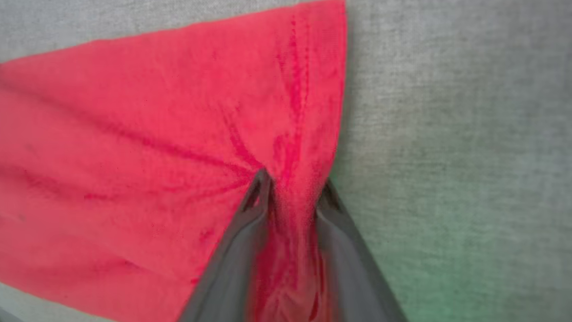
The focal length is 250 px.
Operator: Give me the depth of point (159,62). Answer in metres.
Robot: approximately 0.107 m
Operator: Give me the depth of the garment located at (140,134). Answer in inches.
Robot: approximately 4.5 in
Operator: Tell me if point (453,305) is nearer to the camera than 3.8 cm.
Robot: no
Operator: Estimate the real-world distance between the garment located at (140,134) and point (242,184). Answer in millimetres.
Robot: approximately 56 mm
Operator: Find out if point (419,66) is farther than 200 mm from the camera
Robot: no
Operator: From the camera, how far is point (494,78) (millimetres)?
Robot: approximately 74 mm
